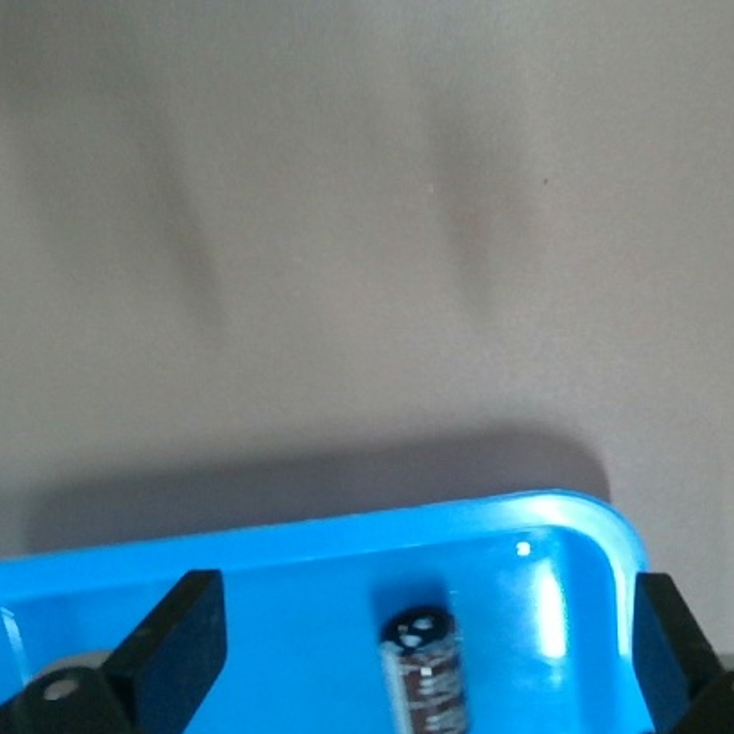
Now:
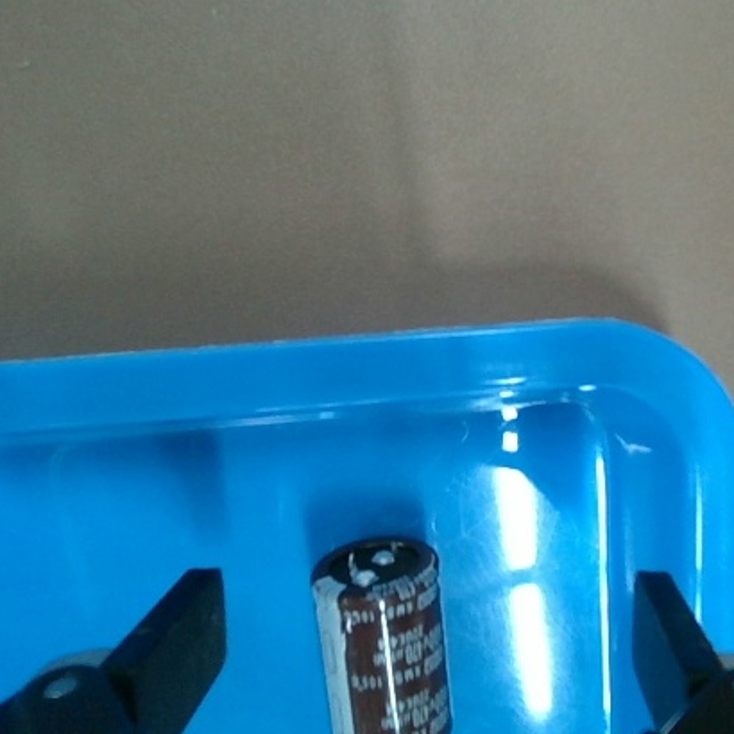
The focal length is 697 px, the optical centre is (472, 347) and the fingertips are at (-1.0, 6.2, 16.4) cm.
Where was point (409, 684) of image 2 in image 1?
[442, 704]
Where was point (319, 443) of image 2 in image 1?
[380, 559]
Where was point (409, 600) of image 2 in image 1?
[440, 656]
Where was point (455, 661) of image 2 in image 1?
[472, 687]
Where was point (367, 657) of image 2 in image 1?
[416, 690]
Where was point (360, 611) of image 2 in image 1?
[411, 664]
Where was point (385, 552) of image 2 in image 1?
[422, 620]
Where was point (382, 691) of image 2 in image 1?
[425, 710]
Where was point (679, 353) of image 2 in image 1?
[601, 507]
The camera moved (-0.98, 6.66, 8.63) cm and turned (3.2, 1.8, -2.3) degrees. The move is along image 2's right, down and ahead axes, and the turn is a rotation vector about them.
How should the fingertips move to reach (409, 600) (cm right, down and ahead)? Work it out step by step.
In image 1: (440, 656)
Lens distortion: small
Corrected for the turn = (440, 656) rotated by (-3.2, -1.8, 2.3) degrees = (403, 703)
Parallax in y = 703 - 600 = 103 px
Pixels from centre = 703 - 347 = 356 px
Depth = (focal length * move down - pixels from centre * move ahead) / parallax = (697 * 6.66 - 356 * 8.63) / 103 = (4642.02 - 3072.28) / 103 = 1569.74 / 103 = 15.2 cm
Right of the camera = (x - centre x) * depth / focal length = (409 - 472) * 15.2 / 697 = -1.4 cm
Down from the camera = (y - centre y) * depth / focal length = (600 - 347) * 15.2 / 697 = 5.5 cm
Offset = (right, down, depth) - fingertips = (-1.4, 5.5, 15.2) - (-1.0, 6.2, 16.4) = (-0.4, -0.7, -1.2) cm
If I closed now, would that point be between the fingertips? yes
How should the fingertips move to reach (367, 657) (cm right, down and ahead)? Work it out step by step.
In image 1: (416, 690)
Lens distortion: small
Corrected for the turn = (416, 690) rotated by (-3.2, -1.8, 2.3) degrees = (377, 738)
Parallax in y = 738 - 657 = 81 px
Pixels from centre = 738 - 347 = 391 px
Depth = (focal length * move down - pixels from centre * move ahead) / parallax = (697 * 6.66 - 391 * 8.63) / 81 = (4642.02 - 3374.33) / 81 = 1267.69 / 81 = 15.7 cm
Right of the camera = (x - centre x) * depth / focal length = (367 - 472) * 15.7 / 697 = -2.4 cm
Down from the camera = (y - centre y) * depth / focal length = (657 - 347) * 15.7 / 697 = 7.0 cm
Offset = (right, down, depth) - fingertips = (-2.4, 7.0, 15.7) - (-1.0, 6.2, 16.4) = (-1.4, 0.8, -0.7) cm
If I closed now, would that point be between the fingertips? yes
